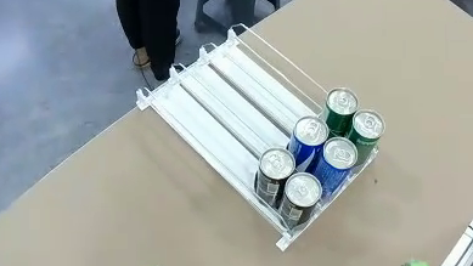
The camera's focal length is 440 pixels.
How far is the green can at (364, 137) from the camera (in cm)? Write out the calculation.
Physical span ~ 4.4 cm
Edges: (350, 130), (376, 144)
Span in pixels = sqrt((376 - 350)**2 + (144 - 130)**2) = 30 px
Distance = focal length * physical span / span in pixels = 440 * 4.4 / 30 = 64.5 cm
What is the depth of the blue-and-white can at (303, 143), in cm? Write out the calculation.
Physical span ~ 7.1 cm
Edges: (295, 159), (318, 118)
Span in pixels = sqrt((318 - 295)**2 + (159 - 118)**2) = 47 px
Distance = focal length * physical span / span in pixels = 440 * 7.1 / 47 = 66.5 cm
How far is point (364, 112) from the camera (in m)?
0.66
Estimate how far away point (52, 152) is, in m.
1.63
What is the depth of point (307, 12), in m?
0.95
